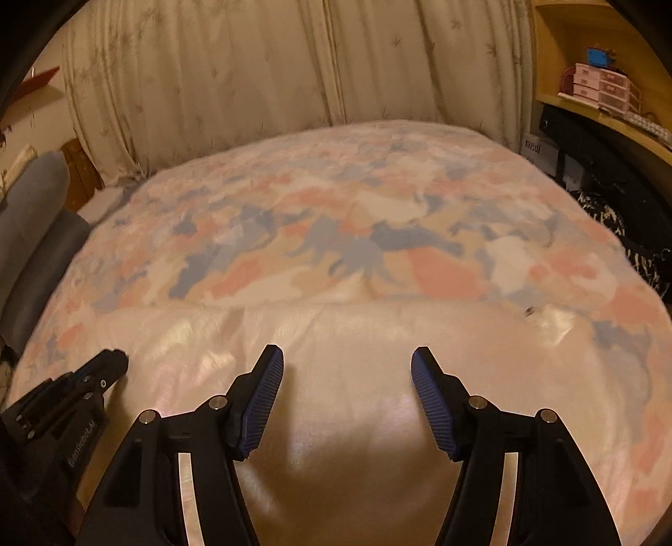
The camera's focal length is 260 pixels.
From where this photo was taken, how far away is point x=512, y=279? 12.8 in.
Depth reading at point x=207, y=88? 36.4 in.
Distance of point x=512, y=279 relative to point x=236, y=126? 55.2 in.
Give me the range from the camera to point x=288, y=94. 39.7 in.
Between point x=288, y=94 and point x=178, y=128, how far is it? 26.5 in.
